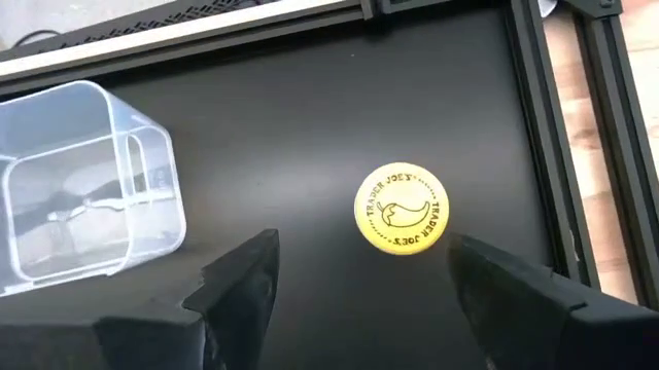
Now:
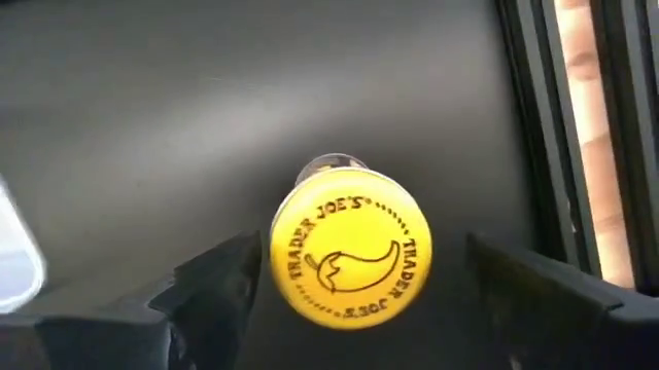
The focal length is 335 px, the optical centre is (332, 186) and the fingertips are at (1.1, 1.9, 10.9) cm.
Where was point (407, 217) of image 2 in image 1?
[435, 189]
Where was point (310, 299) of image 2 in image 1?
[375, 229]
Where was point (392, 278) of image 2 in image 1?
[424, 223]
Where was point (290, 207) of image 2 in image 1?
[371, 178]
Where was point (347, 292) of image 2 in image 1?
[397, 227]
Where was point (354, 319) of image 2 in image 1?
[399, 246]
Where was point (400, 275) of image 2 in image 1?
[428, 222]
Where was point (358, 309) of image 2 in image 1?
[402, 240]
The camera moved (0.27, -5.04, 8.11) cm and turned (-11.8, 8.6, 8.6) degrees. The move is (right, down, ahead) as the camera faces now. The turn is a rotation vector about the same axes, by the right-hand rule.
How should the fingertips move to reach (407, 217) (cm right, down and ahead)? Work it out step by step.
Match in image 1: (435, 189)
Lens distortion: small
Corrected for the turn = (435, 189) rotated by (11.8, -8.6, -8.6) degrees = (378, 109)
Disparity in y = 109 - 217 = -108 px
Pixels from centre = 109 - 186 = -77 px
Depth = (focal length · move down - pixels from centre · move ahead) / disparity = (335 · (-5.04) - (-77) · 8.11) / (-108) = (-1688.4 - (-624.47)) / (-108) = -1063.93 / (-108) = 9.9 cm
Right of the camera = (x - centre x) · depth / focal length = (407 - 332) · 9.9 / 335 = 2.2 cm
Down from the camera = (y - centre y) · depth / focal length = (217 - 186) · 9.9 / 335 = 0.9 cm
Offset = (right, down, depth) - fingertips = (2.2, 0.9, 9.9) - (1.1, 1.9, 10.9) = (1.1, -1.0, -1.0) cm
Between the fingers? maybe
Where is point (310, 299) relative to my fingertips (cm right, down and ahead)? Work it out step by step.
Match in image 1: (375, 229)
Lens distortion: small
Corrected for the turn = (375, 229) rotated by (11.8, -8.6, -8.6) degrees = (325, 157)
Disparity in y = 157 - 299 = -142 px
Pixels from centre = 157 - 186 = -29 px
Depth = (focal length · move down - pixels from centre · move ahead) / disparity = (335 · (-5.04) - (-29) · 8.11) / (-142) = (-1688.4 - (-235.19)) / (-142) = -1453.21 / (-142) = 10.2 cm
Right of the camera = (x - centre x) · depth / focal length = (310 - 332) · 10.2 / 335 = -0.7 cm
Down from the camera = (y - centre y) · depth / focal length = (299 - 186) · 10.2 / 335 = 3.4 cm
Offset = (right, down, depth) - fingertips = (-0.7, 3.4, 10.2) - (1.1, 1.9, 10.9) = (-1.8, 1.5, -0.7) cm
Between the fingers? maybe
